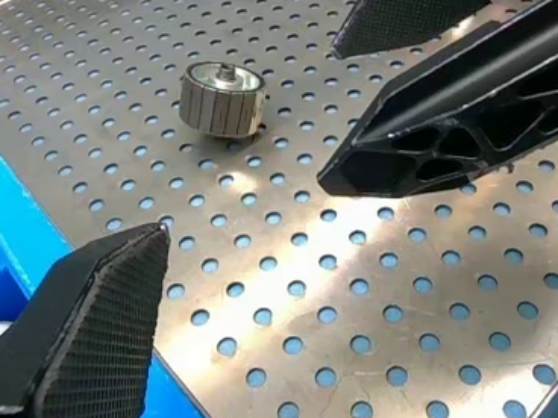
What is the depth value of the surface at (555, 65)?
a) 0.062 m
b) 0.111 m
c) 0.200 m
b
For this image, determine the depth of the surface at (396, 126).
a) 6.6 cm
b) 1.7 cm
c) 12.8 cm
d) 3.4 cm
c
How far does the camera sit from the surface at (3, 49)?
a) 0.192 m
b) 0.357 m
b
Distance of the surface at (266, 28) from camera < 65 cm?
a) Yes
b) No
a
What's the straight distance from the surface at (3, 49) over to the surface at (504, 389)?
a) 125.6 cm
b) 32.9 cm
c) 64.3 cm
b
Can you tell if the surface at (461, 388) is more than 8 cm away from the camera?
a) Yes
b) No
a
